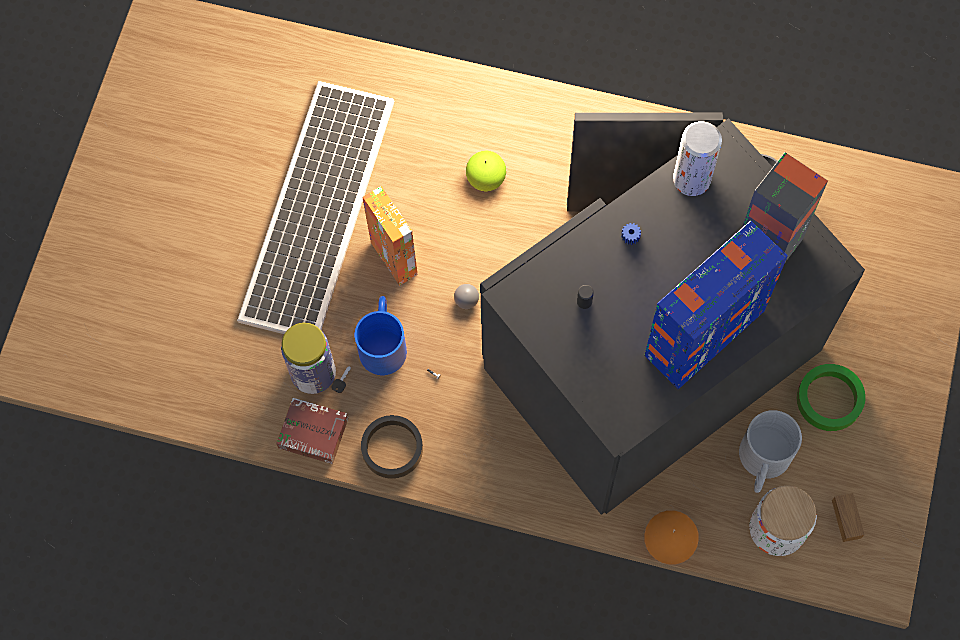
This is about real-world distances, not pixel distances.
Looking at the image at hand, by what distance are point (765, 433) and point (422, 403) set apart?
0.527m

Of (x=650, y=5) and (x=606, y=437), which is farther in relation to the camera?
(x=650, y=5)

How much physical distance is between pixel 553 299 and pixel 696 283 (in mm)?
272

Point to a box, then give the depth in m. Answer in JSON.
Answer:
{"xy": [390, 235], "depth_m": 2.531}

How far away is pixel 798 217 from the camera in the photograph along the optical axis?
2163 millimetres

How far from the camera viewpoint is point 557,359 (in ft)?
7.572

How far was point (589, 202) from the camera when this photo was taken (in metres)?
2.698

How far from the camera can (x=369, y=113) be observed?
9.123 ft

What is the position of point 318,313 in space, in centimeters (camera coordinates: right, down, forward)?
(-25.2, -1.0, 266.4)

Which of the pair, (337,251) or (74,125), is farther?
(74,125)

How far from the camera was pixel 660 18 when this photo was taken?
3733 millimetres

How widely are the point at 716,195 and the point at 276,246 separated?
2.388 ft

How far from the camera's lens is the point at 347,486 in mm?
2601

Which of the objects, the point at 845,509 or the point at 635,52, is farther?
the point at 635,52

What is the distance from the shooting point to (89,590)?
3.317m

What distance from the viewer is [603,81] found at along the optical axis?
3.682m

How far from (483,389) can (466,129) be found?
0.447 meters

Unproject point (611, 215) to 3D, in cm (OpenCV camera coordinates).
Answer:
(18.4, -14.6, 237.9)
